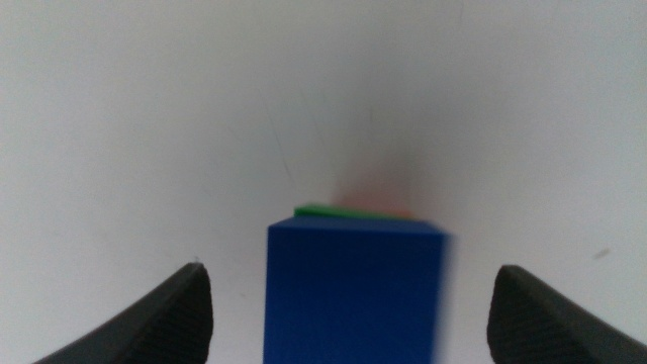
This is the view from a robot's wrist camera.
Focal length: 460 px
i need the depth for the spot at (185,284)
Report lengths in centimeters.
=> 10.4cm
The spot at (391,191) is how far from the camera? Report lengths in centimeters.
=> 27.2cm
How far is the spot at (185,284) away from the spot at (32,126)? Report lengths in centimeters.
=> 23.9cm
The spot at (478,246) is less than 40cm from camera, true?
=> yes
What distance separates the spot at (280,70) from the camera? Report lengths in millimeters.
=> 277mm
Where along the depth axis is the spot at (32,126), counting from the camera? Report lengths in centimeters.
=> 28.4cm
